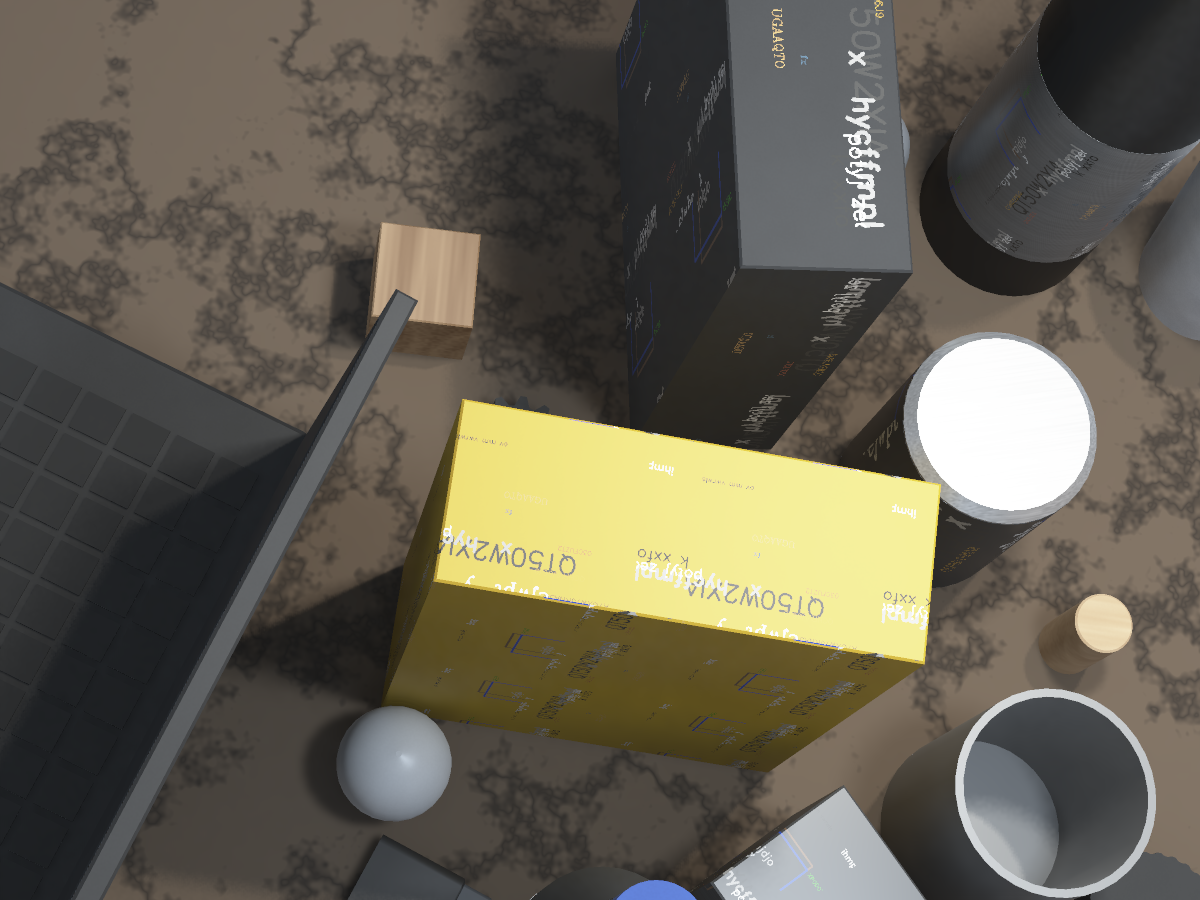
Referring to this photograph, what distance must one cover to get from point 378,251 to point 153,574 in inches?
5.97

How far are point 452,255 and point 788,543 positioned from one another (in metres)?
0.250

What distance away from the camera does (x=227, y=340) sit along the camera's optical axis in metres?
0.953

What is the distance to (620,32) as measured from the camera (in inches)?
40.18

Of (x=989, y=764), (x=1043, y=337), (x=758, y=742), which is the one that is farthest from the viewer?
(x=1043, y=337)

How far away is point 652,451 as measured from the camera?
29.24 inches

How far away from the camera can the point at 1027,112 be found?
2.934 ft

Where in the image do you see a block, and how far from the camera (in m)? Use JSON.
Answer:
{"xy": [430, 280], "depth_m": 0.932}

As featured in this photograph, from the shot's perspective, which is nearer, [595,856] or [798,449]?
[595,856]

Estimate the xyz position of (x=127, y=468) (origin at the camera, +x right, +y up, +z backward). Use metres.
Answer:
(-0.181, -0.007, -0.918)

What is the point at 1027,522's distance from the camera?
87.3cm

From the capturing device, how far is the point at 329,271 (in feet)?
3.177

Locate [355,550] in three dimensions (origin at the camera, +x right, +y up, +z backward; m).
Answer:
(-0.096, -0.039, -0.937)

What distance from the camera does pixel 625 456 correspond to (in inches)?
29.17

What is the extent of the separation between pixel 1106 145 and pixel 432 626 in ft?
1.008

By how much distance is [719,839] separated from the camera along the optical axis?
92.8cm

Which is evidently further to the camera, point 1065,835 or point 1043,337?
point 1043,337

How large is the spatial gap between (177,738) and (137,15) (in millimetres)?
391

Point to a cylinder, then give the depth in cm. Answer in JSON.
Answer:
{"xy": [1085, 634], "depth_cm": 93.0}
